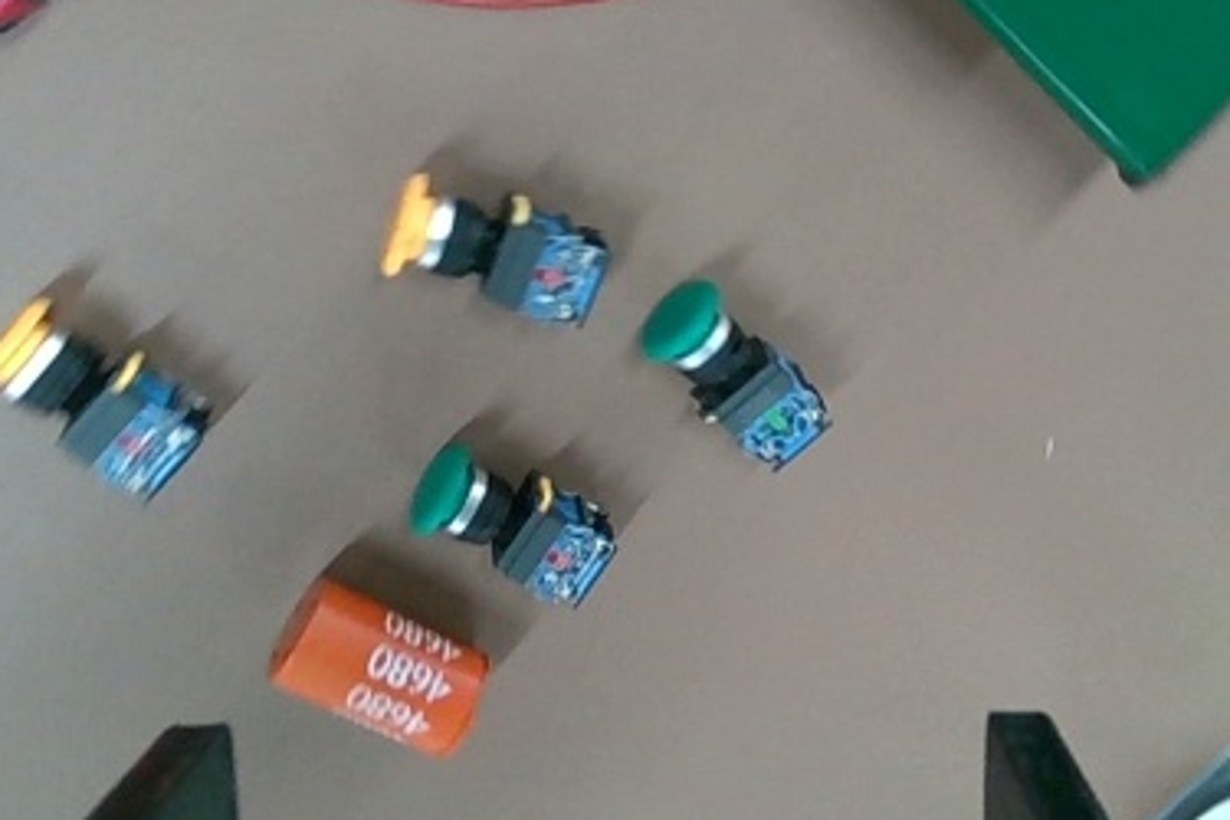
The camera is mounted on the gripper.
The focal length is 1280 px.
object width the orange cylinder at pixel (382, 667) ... 4.6 centimetres
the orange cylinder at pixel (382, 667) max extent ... 8.6 centimetres
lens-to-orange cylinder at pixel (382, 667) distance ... 50.2 centimetres
